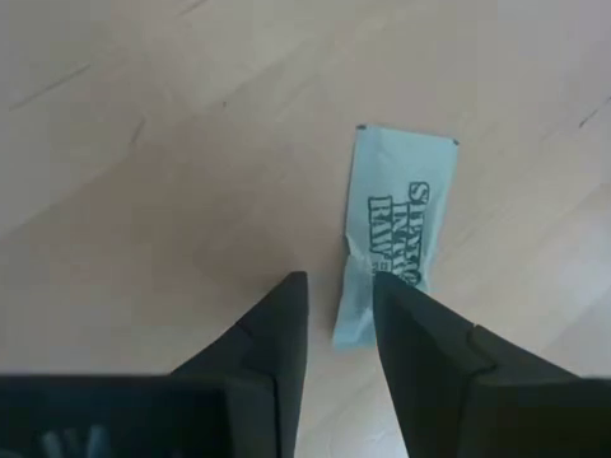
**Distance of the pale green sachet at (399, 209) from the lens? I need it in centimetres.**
11.7 centimetres.

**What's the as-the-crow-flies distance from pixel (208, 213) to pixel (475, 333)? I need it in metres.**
0.060 metres.

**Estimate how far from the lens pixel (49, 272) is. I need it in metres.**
0.081 metres.

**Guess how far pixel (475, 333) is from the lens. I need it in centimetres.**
7.3 centimetres.

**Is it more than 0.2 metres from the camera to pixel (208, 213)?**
No.

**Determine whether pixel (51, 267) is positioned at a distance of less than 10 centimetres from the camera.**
Yes.

